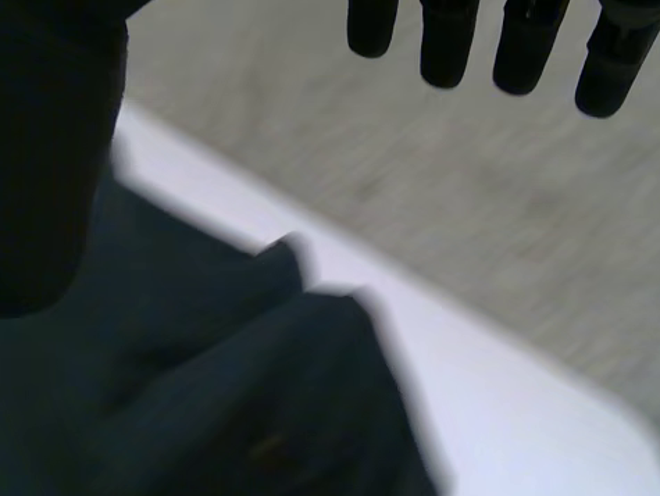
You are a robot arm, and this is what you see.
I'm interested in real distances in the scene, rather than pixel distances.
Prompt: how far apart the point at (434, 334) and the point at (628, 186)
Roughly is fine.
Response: 11 in

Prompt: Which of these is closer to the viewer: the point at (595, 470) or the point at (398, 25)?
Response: the point at (595, 470)

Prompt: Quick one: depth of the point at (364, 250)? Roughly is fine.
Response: 28 in

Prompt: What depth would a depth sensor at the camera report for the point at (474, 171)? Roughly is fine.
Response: 25 in

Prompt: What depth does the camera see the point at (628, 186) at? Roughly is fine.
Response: 23 in

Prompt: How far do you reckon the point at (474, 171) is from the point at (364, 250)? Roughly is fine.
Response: 7 in

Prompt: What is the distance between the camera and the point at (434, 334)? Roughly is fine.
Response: 22 in

